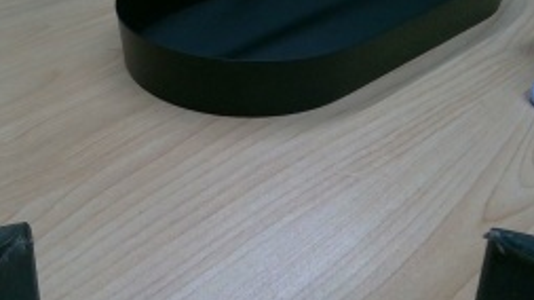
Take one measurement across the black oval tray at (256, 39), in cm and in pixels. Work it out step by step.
Actual size ~ 19.2 cm
Opposite edges: (123, 39), (446, 39)
Apparent size = 446 - 123 = 323 px
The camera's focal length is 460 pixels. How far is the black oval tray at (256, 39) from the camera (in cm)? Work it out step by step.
Distance = focal length * actual size / apparent size = 460 * 19.2 / 323 = 27.3 cm
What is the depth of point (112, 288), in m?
0.164
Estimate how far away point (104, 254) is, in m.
0.175
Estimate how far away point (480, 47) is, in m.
0.277
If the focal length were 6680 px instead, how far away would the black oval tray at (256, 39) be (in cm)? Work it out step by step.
Distance = focal length * actual size / apparent size = 6680 * 19.2 / 323 = 397.1 cm
